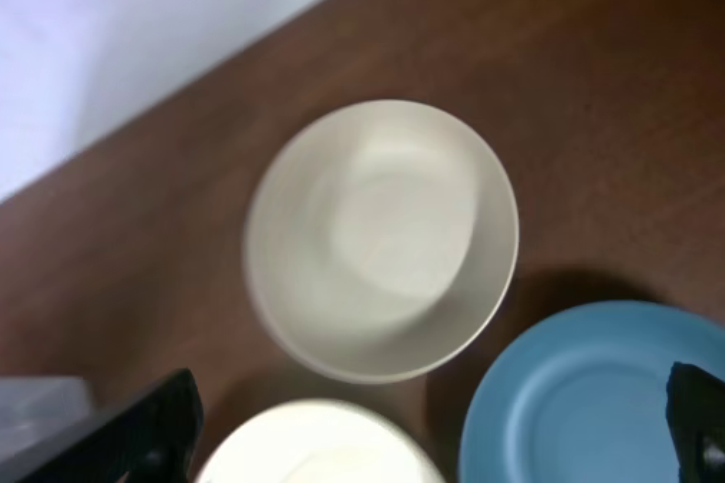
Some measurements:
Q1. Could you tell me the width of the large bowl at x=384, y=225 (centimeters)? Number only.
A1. 20.0

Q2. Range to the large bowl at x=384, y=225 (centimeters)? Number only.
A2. 38.7

